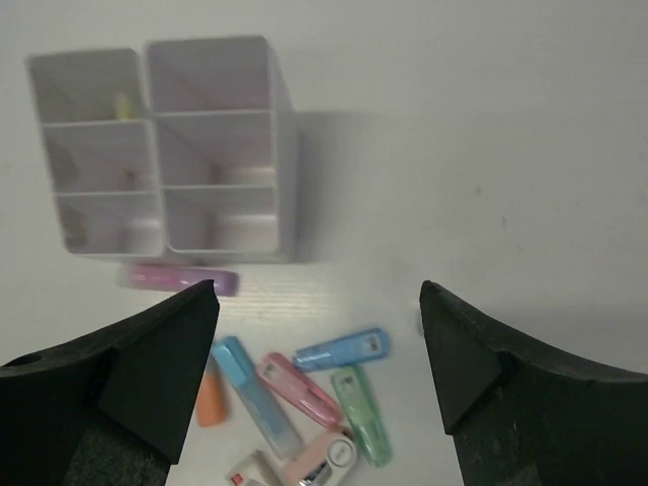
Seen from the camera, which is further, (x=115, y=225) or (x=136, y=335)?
(x=115, y=225)

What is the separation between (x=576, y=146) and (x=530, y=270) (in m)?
0.13

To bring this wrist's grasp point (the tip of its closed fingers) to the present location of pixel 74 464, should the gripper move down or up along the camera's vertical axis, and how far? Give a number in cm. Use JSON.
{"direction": "down", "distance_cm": 2.2}

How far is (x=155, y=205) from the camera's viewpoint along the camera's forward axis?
34.0cm

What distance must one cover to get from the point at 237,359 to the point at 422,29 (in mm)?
374

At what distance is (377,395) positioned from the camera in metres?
0.35

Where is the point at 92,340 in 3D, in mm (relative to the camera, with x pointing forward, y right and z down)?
(89, -55, 23)

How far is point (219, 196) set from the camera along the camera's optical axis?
0.33 m

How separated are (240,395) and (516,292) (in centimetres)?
26.1

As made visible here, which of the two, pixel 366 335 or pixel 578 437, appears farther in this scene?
pixel 366 335

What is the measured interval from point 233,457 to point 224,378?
0.07m

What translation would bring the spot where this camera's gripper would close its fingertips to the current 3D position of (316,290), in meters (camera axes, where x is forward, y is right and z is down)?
(0.222, -0.010, 0.027)

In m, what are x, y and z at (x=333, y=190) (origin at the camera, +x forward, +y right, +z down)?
(0.387, 0.001, -0.048)

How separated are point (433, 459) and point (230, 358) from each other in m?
0.20

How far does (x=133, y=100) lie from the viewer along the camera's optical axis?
29.0 centimetres

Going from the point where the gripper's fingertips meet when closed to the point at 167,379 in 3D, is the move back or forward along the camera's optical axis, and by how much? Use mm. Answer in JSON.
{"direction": "back", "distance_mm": 43}

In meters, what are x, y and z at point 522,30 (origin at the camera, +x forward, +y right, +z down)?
(0.393, 0.190, -0.209)

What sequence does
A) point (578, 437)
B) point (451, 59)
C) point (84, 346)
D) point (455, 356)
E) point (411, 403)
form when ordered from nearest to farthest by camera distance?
point (578, 437) < point (84, 346) < point (455, 356) < point (411, 403) < point (451, 59)

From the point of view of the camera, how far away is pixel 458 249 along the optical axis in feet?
1.19

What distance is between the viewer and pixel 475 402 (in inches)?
3.59

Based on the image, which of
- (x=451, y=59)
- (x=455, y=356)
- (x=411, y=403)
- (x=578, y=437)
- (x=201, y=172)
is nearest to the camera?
(x=578, y=437)

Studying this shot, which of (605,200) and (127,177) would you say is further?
(127,177)

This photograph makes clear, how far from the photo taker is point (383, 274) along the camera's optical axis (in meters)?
0.37

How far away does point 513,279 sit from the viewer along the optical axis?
0.35 metres

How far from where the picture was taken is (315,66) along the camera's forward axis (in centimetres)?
41.6

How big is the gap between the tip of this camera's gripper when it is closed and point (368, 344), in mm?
210

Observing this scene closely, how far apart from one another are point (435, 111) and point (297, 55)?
15.9 cm
